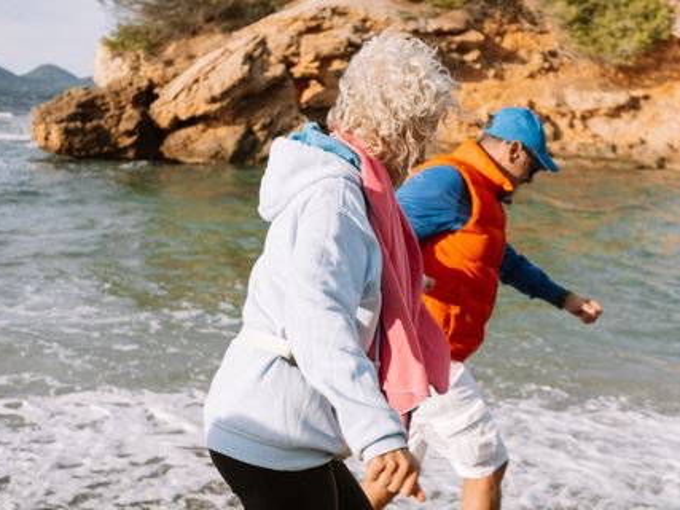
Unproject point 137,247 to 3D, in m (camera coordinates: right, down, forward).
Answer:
(-2.55, -0.09, 10.54)

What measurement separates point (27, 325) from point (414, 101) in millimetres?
5786

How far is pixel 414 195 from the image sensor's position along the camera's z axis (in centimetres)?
325

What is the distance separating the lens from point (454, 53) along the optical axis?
984 inches

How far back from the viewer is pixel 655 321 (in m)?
7.83

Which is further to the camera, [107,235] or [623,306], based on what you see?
[107,235]

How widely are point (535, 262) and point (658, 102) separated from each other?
687 inches

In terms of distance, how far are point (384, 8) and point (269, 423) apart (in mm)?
22316

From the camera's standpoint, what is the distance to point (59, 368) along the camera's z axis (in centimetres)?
595

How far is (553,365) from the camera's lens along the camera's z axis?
6343 millimetres

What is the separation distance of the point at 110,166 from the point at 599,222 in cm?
1146

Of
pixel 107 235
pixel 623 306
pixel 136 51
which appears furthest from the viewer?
pixel 136 51

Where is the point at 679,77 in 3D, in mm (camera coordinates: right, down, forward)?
(10829, -5679, 25384)

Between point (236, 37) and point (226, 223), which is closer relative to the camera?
point (226, 223)

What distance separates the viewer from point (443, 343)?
7.41 ft

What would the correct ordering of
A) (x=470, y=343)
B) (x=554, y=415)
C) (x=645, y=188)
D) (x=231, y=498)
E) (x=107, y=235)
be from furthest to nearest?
1. (x=645, y=188)
2. (x=107, y=235)
3. (x=554, y=415)
4. (x=231, y=498)
5. (x=470, y=343)

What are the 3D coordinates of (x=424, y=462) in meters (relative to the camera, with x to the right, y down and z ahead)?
(0.48, 1.17, 4.59)

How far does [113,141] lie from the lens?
2059 centimetres

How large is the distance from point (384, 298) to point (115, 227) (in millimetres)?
10613

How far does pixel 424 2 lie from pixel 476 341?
22.6 metres

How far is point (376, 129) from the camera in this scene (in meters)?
2.04

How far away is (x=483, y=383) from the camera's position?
595cm

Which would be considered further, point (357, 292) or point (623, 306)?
point (623, 306)
